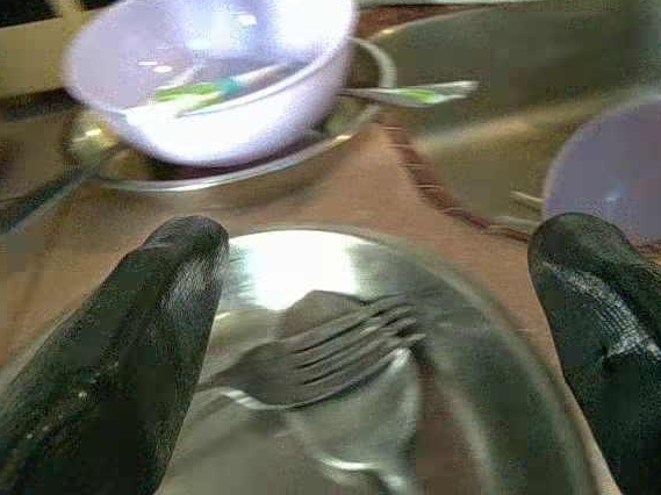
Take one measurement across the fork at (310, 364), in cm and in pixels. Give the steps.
True size ≈ 2.3 cm
Opposite edges: (299, 333), (323, 398)
Size in pixels = √((323 - 299)² + (398 - 333)²) = 69 px
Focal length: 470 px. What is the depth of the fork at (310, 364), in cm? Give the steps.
Depth = focal length × true size / size in pixels = 470 × 2.3 / 69 = 15.7 cm
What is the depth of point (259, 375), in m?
0.157
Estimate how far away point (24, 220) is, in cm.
16.9
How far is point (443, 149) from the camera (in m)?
0.461
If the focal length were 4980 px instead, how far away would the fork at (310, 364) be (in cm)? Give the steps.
Depth = focal length × true size / size in pixels = 4980 × 2.3 / 69 = 166.0 cm
